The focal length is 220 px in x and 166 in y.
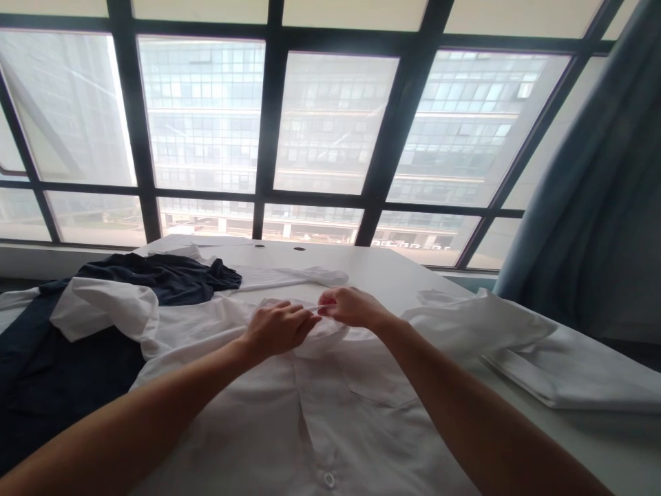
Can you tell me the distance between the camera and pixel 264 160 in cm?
138.8

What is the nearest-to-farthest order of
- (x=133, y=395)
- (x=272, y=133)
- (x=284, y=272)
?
(x=133, y=395)
(x=284, y=272)
(x=272, y=133)

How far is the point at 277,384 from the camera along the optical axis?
306 millimetres

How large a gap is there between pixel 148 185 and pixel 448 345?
1.843 metres

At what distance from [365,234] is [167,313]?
1.558m

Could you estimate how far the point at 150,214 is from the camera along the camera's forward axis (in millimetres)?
1374

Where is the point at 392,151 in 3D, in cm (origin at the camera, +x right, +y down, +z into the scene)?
(36.6, -81.6, 158.1)

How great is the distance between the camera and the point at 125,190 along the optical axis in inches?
48.15

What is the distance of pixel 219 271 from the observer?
62.1 centimetres

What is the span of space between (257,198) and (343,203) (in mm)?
599

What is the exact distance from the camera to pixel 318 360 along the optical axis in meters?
0.371

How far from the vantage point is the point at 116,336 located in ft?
0.976

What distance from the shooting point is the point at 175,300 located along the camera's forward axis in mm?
456

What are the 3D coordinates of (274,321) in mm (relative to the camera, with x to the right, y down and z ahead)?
(-82, 144, 315)

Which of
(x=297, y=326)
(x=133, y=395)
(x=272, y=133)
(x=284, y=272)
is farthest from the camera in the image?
(x=272, y=133)

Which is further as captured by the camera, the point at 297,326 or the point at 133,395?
the point at 297,326

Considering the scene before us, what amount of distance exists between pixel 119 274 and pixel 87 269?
0.456ft

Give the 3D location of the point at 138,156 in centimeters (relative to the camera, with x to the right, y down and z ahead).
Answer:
(-122.5, -80.9, 116.1)

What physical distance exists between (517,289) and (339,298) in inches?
82.31

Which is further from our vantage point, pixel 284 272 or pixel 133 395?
pixel 284 272

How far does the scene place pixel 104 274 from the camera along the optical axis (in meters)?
0.462

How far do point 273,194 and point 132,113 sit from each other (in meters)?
1.055
